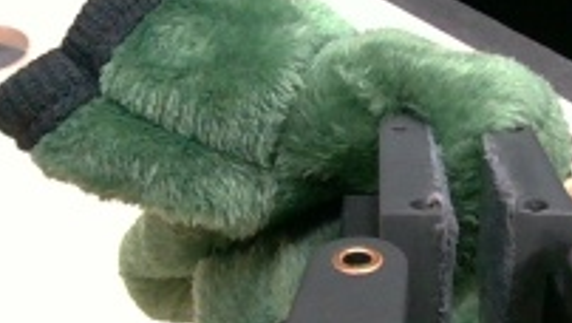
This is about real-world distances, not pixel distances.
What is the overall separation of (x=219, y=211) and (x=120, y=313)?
0.20 m

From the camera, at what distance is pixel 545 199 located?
0.254ft

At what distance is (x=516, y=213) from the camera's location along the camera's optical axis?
75 mm

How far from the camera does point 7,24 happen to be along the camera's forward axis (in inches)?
16.64

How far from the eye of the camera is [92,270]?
0.32 metres

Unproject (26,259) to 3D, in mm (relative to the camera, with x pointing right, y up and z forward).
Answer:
(-119, -45, 317)

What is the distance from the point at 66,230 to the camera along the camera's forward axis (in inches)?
12.96

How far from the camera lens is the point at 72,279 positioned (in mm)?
313

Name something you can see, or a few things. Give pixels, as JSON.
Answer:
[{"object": "green plush toy", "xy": [225, 69]}]

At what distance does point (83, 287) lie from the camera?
311mm

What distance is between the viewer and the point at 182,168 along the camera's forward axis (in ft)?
0.40

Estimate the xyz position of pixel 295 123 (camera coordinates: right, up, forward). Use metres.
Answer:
(0.002, 0.007, 0.118)
